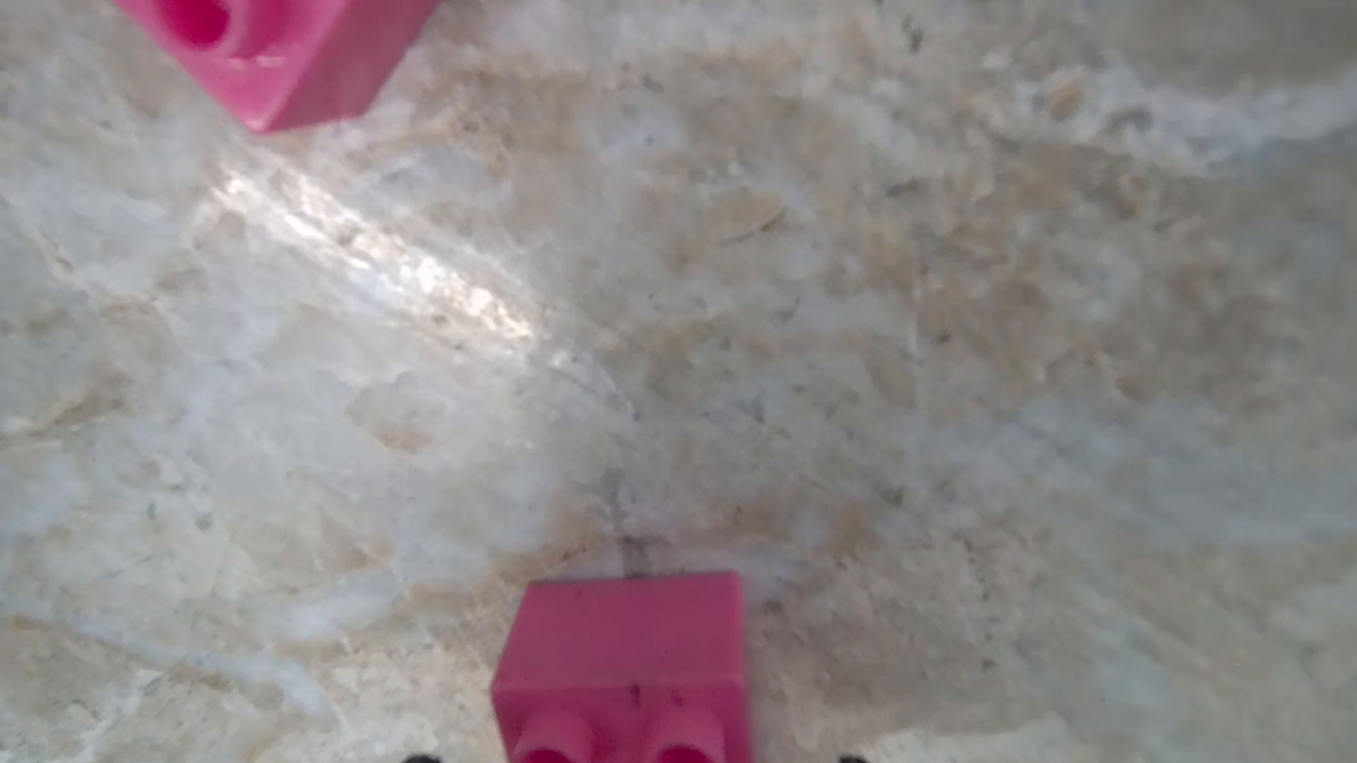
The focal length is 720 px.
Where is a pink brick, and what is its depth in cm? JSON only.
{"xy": [618, 681], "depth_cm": 8.5}
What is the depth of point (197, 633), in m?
0.117
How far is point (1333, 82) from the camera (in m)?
0.072
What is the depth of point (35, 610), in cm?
11.9
